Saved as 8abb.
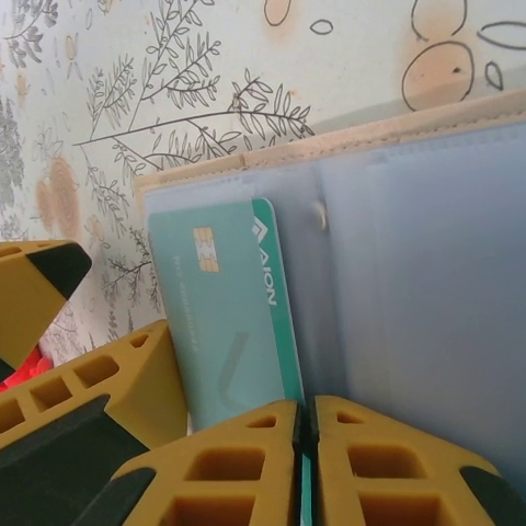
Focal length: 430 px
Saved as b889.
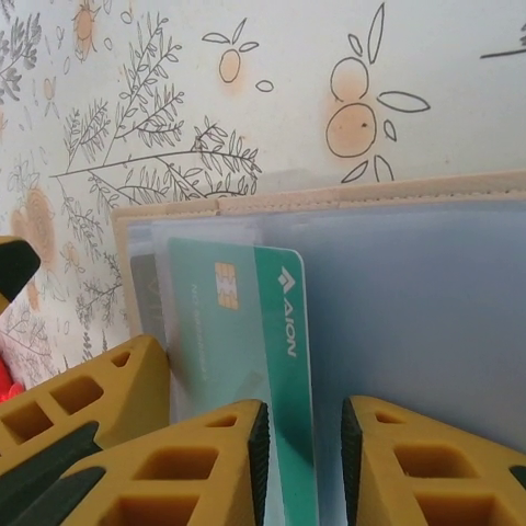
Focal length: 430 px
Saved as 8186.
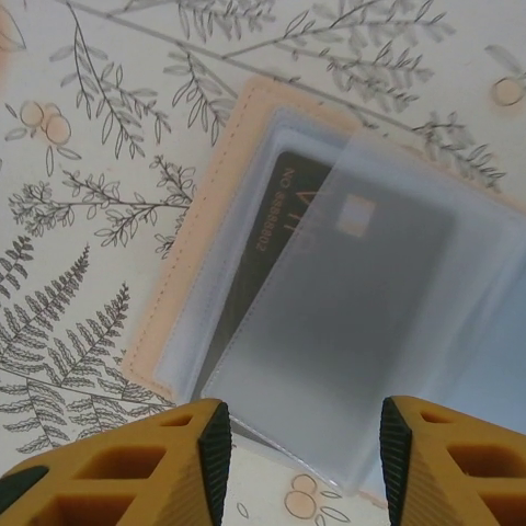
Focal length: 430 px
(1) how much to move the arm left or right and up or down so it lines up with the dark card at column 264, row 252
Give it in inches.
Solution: Translate 0.5 inches to the left and 0.7 inches up.
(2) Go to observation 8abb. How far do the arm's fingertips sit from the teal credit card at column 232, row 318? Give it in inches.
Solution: Distance is 1.2 inches.
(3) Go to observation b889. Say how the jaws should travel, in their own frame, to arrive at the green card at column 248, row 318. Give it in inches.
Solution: 0.6 inches to the left, 0.4 inches up and 0.9 inches forward in the gripper frame.
